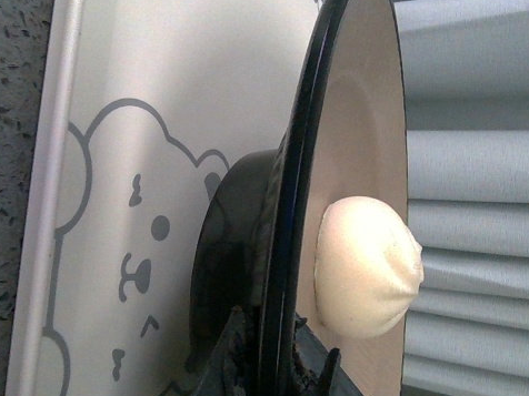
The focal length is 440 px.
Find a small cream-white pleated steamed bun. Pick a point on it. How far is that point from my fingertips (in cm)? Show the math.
Where the fingertips would meet: pixel (250, 321), depth ≈ 10.0 cm
Small cream-white pleated steamed bun: pixel (366, 266), depth ≈ 16.2 cm
Ahead = object depth - fingertip depth = 16.2 - 10.0 = 6.2 cm
Right of the fingertips ≈ 4.7 cm
Down from the fingertips ≈ -0.6 cm
Distance = sqrt(ahead^2 + right^2 + down^2) = sqrt(6.2^2 + 4.7^2 + (-0.6)^2) = 7.8 cm
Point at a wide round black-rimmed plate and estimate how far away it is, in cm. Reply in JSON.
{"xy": [305, 150], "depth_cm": 7.7}
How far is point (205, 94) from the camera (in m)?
0.176
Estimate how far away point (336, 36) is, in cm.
8.8
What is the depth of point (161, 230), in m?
0.157
